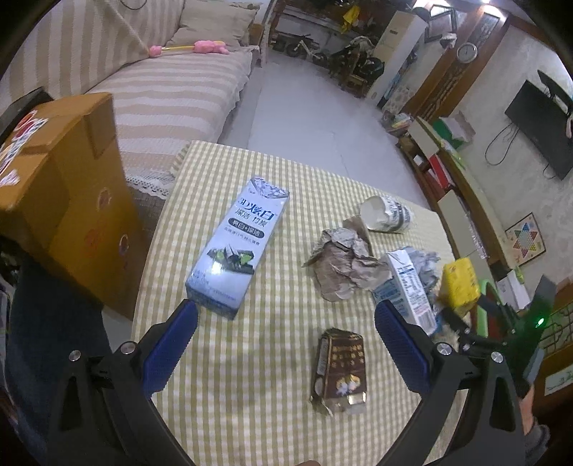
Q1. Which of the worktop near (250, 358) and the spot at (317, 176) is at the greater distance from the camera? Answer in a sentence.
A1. Between the worktop near (250, 358) and the spot at (317, 176), the one lying at greater depth is the spot at (317, 176).

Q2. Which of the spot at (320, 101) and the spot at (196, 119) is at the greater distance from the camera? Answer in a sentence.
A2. Between the spot at (320, 101) and the spot at (196, 119), the one lying at greater depth is the spot at (320, 101).

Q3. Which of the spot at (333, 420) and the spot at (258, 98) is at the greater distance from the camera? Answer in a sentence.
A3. Between the spot at (333, 420) and the spot at (258, 98), the one lying at greater depth is the spot at (258, 98).

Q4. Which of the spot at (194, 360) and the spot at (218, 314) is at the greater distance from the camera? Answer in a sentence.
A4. Between the spot at (194, 360) and the spot at (218, 314), the one lying at greater depth is the spot at (218, 314).

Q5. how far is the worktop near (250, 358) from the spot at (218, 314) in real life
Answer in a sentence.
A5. distance from the spot at (218, 314) to the worktop near (250, 358) is roughly 5.0 centimeters

